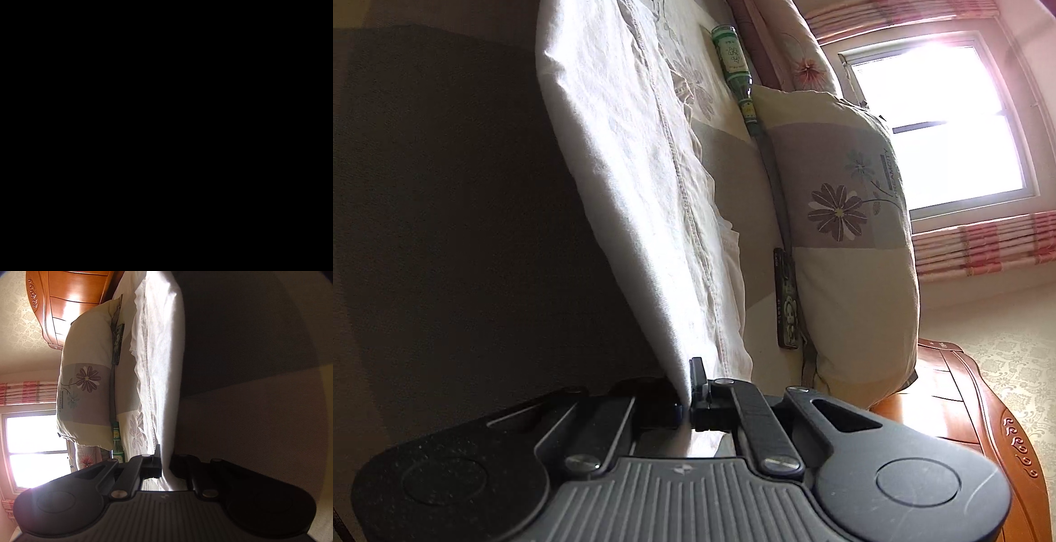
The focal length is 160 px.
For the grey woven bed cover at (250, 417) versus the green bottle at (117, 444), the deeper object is the green bottle.
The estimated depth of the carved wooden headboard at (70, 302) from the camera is 716 mm.
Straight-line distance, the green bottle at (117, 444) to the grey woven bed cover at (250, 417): 519 mm.
